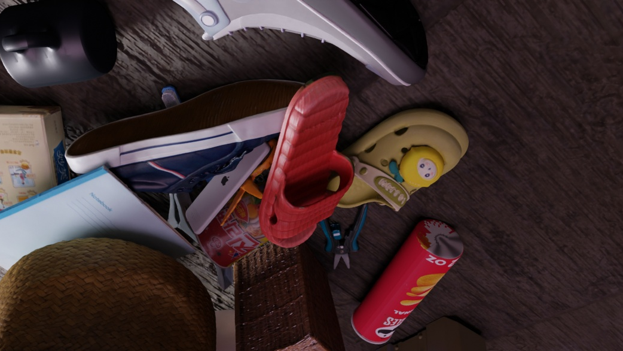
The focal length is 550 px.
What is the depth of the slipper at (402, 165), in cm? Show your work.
Opposite edges: (337, 206), (452, 117)
Physical span across the line of sight ≈ 16.9 cm
Span in pixels = √((452 - 337)² + (206 - 117)²) = 145 px
Distance = focal length · physical span / span in pixels = 550 · 16.9 / 145 = 64.1 cm
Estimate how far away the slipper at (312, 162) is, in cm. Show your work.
Opposite edges: (335, 76), (289, 248)
Physical span across the line of sight ≈ 19.5 cm
Span in pixels = √((335 - 289)² + (248 - 76)²) = 178 px
Distance = focal length · physical span / span in pixels = 550 · 19.5 / 178 = 60.3 cm
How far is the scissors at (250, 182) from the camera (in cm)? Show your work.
Opposite edges: (276, 138), (221, 225)
Physical span across the line of sight ≈ 12.7 cm
Span in pixels = √((276 - 221)² + (225 - 138)²) = 103 px
Distance = focal length · physical span / span in pixels = 550 · 12.7 / 103 = 67.8 cm
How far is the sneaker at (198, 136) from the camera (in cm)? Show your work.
Opposite edges: (67, 162), (302, 85)
Physical span across the line of sight ≈ 28.8 cm
Span in pixels = √((302 - 67)² + (162 - 85)²) = 247 px
Distance = focal length · physical span / span in pixels = 550 · 28.8 / 247 = 64.1 cm
